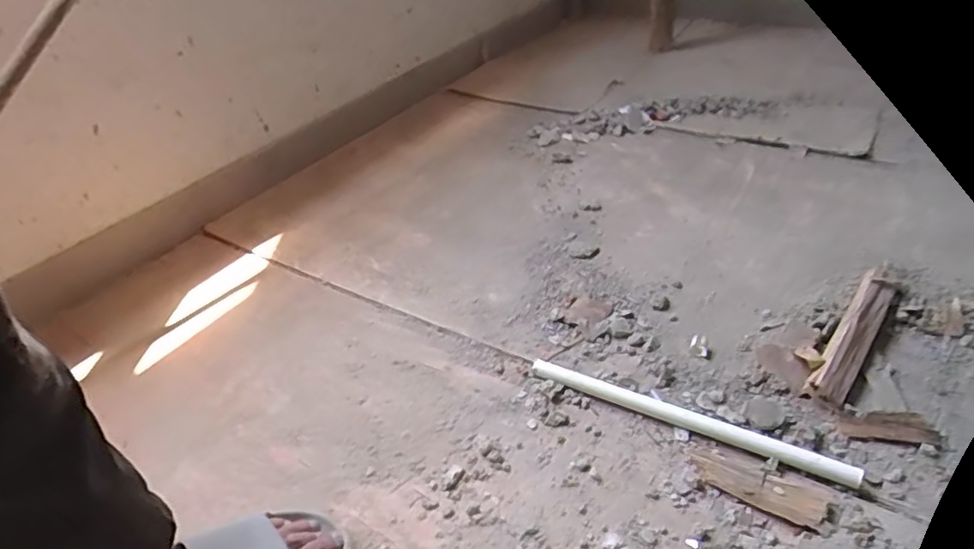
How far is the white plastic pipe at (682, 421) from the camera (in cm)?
67.9
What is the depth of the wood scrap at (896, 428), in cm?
64.1
